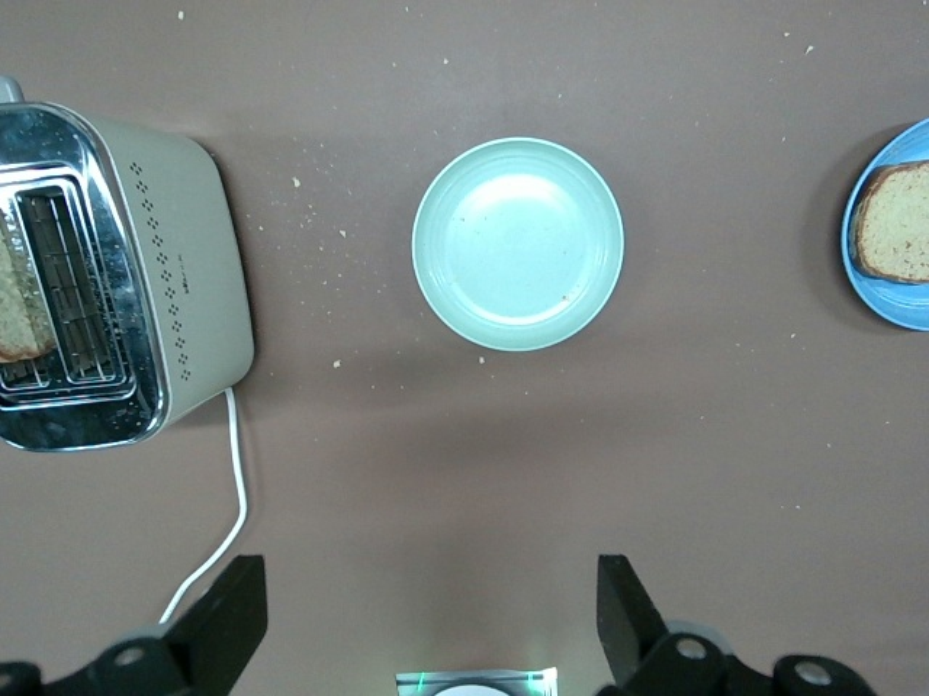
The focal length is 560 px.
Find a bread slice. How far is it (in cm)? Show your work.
Location: (891, 213)
Opposite edges: (891, 167), (891, 279)
Size in pixels = 279 - 167 = 112 px
Real size ~ 10.0 cm
Distance = focal length * real size / size in pixels = 560 * 10.0 / 112 = 50.0 cm
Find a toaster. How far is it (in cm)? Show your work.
Location: (118, 231)
Opposite edges: (127, 125), (127, 442)
Size in pixels = 442 - 125 = 317 px
Real size ~ 23.9 cm
Distance = focal length * real size / size in pixels = 560 * 23.9 / 317 = 42.2 cm
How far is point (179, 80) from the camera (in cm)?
52.8
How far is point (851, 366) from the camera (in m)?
0.566
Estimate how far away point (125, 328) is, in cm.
39.9
